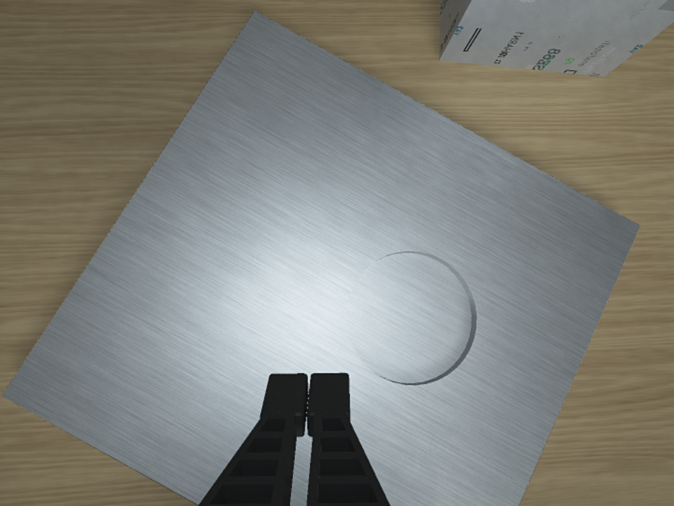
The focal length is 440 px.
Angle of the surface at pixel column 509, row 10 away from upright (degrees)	0
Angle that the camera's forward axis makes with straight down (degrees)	9
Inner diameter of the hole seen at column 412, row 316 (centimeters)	5
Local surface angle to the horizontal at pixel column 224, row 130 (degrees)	0
